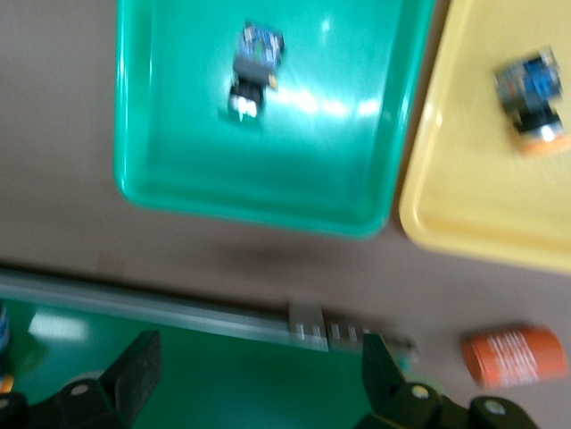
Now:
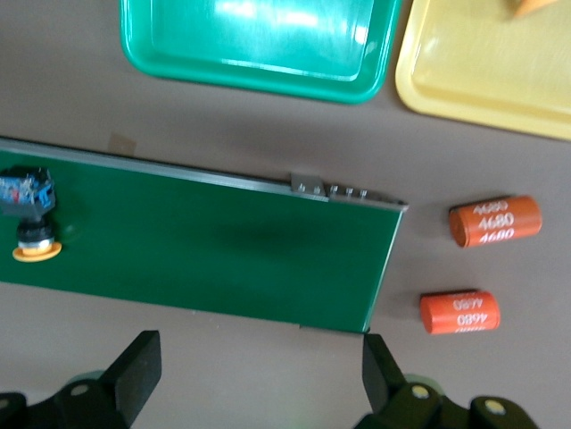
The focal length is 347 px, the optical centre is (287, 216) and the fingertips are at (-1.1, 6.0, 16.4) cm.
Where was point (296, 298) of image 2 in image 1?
out of view
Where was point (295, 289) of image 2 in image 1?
out of view
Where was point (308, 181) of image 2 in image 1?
[307, 314]
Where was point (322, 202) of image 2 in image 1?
[323, 352]
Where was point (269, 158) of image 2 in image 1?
[266, 285]
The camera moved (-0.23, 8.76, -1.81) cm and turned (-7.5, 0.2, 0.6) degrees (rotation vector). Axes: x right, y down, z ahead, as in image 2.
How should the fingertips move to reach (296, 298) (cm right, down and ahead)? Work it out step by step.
In image 1: out of view, so can't triangulate
Depth by eye ~ 36.9 cm
Right of the camera = (x - centre x) * depth / focal length = (296 - 287) * 36.9 / 347 = 1.0 cm
Down from the camera = (y - centre y) * depth / focal length = (298 - 216) * 36.9 / 347 = 8.7 cm
From the fingertips = (right, down, depth) - fingertips = (1.0, 8.7, 36.9) - (-1.1, 6.0, 16.4) = (2.1, 2.7, 20.5) cm
Would closing now pinch that exact spot? no
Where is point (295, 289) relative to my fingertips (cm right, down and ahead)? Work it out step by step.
In image 1: out of view, so can't triangulate
Depth by eye ~ 36.5 cm
Right of the camera = (x - centre x) * depth / focal length = (295 - 287) * 36.5 / 347 = 0.8 cm
Down from the camera = (y - centre y) * depth / focal length = (289 - 216) * 36.5 / 347 = 7.7 cm
From the fingertips = (right, down, depth) - fingertips = (0.8, 7.7, 36.5) - (-1.1, 6.0, 16.4) = (1.9, 1.7, 20.1) cm
Would closing now pinch that exact spot? no
